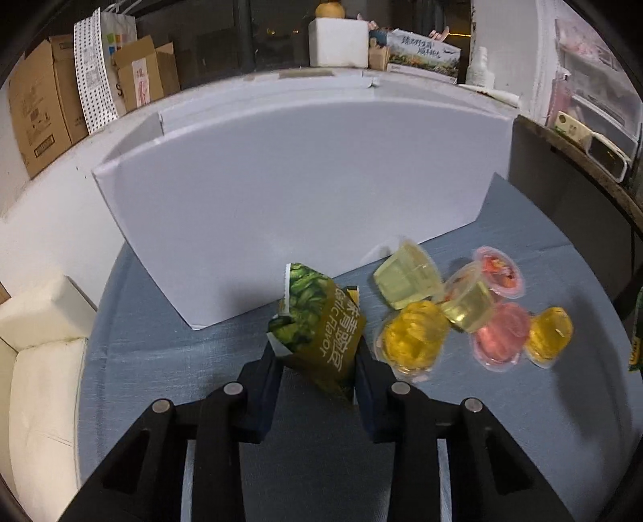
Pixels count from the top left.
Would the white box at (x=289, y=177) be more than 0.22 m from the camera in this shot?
No.
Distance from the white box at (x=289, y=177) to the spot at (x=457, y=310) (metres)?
0.119 m.
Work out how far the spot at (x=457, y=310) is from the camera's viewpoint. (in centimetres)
13.0 cm.
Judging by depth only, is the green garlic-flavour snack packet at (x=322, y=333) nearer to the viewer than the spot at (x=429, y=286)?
Yes.
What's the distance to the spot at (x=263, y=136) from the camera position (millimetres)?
82 mm.
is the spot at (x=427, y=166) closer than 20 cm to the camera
Yes.
